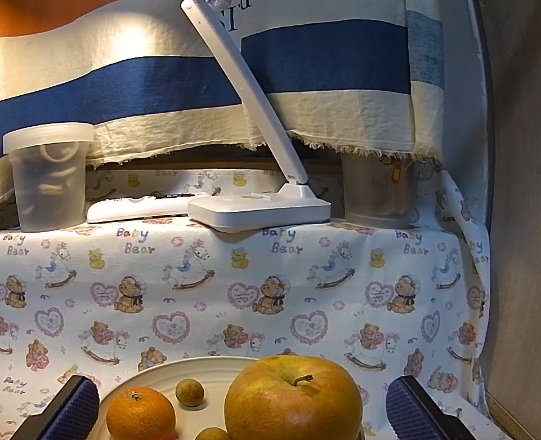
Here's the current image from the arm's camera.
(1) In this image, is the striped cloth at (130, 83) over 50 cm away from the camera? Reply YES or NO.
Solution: NO.
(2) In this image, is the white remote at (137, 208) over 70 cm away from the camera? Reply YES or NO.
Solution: NO.
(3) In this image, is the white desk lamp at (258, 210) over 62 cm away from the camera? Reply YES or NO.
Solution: NO.
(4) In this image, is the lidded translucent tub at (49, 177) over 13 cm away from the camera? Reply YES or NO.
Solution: YES.
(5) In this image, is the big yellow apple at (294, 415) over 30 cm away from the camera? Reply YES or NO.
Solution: NO.
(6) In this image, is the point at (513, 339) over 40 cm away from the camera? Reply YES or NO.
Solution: NO.
